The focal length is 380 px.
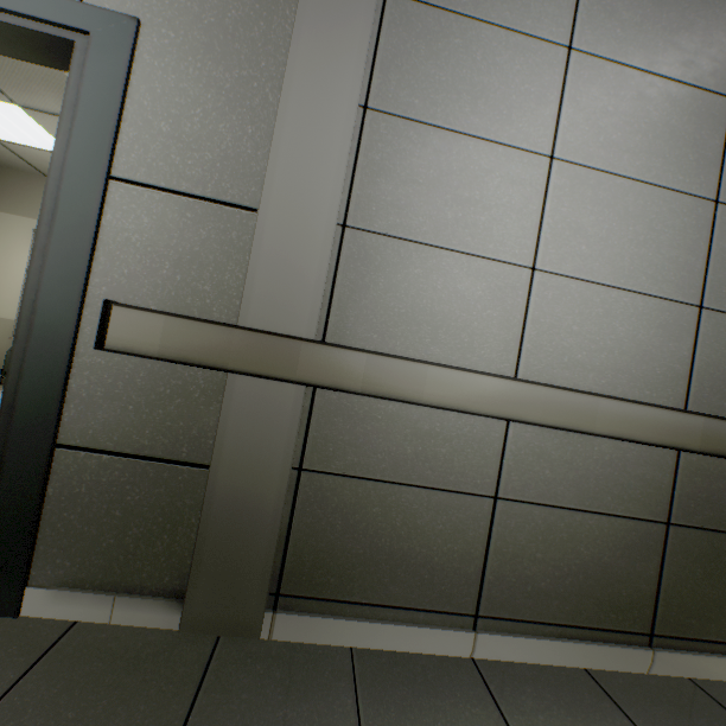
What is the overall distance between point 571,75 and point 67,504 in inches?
105

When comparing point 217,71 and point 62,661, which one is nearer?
point 62,661

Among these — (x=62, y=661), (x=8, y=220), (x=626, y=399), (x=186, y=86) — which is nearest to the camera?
(x=62, y=661)

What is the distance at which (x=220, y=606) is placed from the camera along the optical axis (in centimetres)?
141

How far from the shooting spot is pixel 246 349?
1424 millimetres

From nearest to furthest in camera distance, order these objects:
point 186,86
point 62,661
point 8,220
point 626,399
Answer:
point 62,661, point 186,86, point 626,399, point 8,220

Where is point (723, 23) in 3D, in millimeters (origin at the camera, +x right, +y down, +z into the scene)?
(1645, -1550, 1738)

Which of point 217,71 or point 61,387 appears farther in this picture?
point 217,71

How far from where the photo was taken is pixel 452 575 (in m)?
1.53

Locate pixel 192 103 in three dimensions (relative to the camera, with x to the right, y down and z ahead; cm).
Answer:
(-65, -99, 148)

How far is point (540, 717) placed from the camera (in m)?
1.27

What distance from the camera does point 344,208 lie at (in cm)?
152

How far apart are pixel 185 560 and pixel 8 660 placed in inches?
20.4

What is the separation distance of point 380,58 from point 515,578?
220 cm

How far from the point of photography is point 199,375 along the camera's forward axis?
1452mm

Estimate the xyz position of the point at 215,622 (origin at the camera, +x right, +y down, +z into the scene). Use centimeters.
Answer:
(-55, 97, 140)

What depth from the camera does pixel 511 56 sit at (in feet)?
5.31

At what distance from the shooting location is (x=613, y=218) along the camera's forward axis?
1652 millimetres

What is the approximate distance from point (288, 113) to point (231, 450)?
131 cm

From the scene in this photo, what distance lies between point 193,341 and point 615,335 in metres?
1.73

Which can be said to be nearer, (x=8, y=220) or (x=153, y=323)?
(x=153, y=323)

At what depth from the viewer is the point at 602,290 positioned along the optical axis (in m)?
1.64

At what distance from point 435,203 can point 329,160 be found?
456 millimetres
